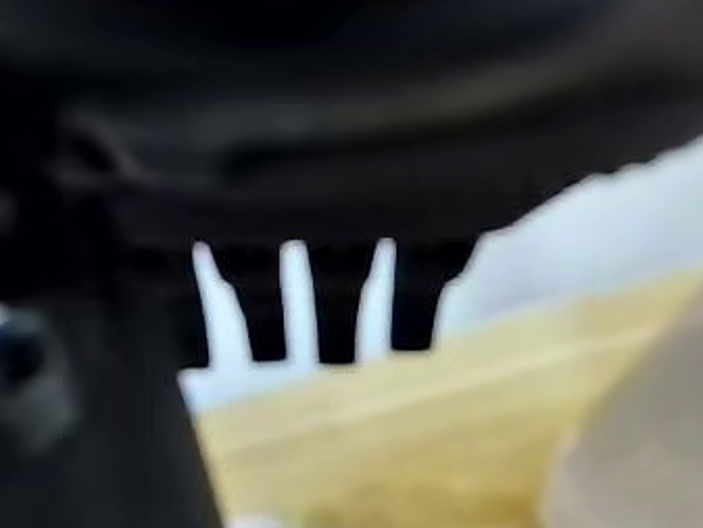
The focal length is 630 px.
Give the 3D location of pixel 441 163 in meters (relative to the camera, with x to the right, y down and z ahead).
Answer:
(0.008, -0.008, 0.057)

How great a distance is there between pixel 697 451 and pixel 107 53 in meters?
0.10

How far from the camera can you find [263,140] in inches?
2.01

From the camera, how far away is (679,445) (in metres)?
0.11

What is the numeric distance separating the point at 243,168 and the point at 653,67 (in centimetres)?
3.3

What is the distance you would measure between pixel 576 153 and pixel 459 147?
11 millimetres

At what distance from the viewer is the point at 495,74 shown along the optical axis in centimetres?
4.9

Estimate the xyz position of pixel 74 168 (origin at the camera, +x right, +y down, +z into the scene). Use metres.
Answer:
(-0.023, -0.008, 0.052)

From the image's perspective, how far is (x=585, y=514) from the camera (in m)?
0.11

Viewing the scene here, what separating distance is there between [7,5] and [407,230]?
39 mm

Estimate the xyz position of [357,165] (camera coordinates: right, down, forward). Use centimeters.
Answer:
(0.0, -0.8, 5.5)

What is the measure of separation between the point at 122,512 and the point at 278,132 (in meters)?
0.03

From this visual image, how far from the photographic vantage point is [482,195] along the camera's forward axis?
62 millimetres

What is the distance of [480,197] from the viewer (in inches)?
2.44

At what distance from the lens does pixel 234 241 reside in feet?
0.21

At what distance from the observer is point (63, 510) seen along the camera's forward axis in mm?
48

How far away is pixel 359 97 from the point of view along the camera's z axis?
49 mm
